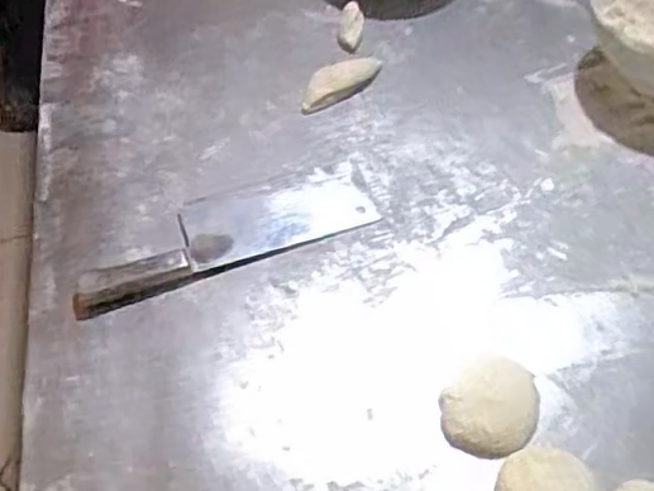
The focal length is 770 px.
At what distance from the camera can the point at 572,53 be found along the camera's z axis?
800mm

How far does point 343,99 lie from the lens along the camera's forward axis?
783 mm

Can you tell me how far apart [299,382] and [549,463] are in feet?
0.642

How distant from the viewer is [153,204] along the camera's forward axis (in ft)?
2.396

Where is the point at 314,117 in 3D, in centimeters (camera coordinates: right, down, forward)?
(-1.3, -12.9, 77.7)

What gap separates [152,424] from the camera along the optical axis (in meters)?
0.603

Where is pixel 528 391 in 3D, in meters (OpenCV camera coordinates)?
(0.154, 0.112, 0.596)

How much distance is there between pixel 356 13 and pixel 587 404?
476 millimetres

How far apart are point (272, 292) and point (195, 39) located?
0.353 metres

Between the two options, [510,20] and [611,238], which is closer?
[611,238]

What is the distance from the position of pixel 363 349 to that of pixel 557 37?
412 millimetres

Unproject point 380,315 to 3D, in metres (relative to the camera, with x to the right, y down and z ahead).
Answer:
(0.045, 0.059, 0.650)

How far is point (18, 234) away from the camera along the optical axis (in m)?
1.761

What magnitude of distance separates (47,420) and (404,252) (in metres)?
0.329

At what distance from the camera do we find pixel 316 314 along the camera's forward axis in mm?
652

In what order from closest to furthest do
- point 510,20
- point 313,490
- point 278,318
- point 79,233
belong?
point 313,490 < point 278,318 < point 79,233 < point 510,20

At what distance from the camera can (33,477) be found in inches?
23.23

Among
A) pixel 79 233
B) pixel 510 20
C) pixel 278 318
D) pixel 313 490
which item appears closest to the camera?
pixel 313 490

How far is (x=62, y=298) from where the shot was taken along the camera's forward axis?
2.210 ft

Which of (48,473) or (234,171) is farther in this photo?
(234,171)

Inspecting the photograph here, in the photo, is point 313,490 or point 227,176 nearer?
point 313,490

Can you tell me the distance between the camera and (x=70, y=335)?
654mm

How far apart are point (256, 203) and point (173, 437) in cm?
23.0
